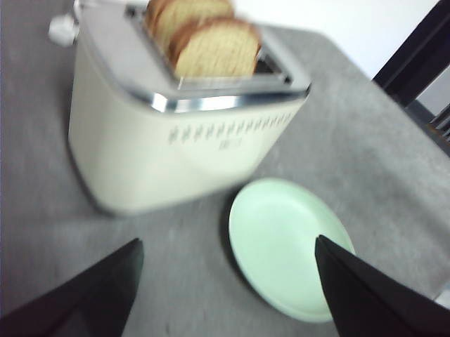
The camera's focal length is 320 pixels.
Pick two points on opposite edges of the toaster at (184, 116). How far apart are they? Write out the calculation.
Physical size ≈ 25.1 cm
Edge pixels: (71, 103), (283, 129)
Size in pixels = sqrt((283 - 71)^2 + (129 - 103)^2) = 214 px
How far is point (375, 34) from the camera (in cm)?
138.1
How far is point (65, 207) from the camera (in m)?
0.367
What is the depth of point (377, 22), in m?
1.316
